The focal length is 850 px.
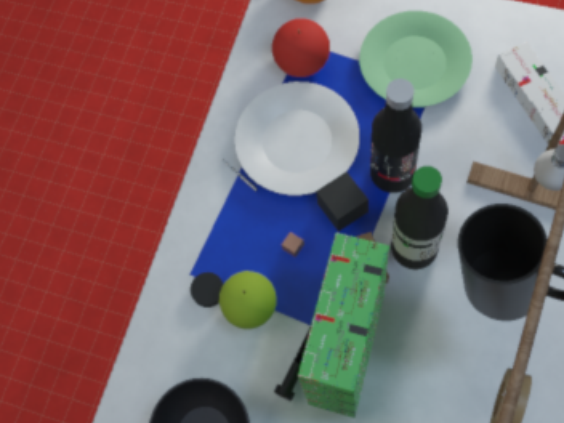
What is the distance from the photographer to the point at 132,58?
2228 mm

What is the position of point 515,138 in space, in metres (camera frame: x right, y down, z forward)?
(0.313, -0.098, 1.154)

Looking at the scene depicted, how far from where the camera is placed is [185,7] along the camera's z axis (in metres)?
2.271

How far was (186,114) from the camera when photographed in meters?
2.156

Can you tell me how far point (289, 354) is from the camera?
1.078 m

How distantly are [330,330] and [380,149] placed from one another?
10.04 inches

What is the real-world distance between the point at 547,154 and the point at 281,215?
17.21 inches

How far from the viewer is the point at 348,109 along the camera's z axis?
1.169m

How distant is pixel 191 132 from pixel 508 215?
1.466m

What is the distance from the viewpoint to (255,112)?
1183 mm

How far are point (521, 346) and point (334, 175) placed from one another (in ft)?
1.691

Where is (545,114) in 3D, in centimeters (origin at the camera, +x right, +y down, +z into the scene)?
(34.5, -12.7, 112.5)

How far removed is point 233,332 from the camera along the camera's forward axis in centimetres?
109.3

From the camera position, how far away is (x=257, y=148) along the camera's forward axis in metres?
1.170
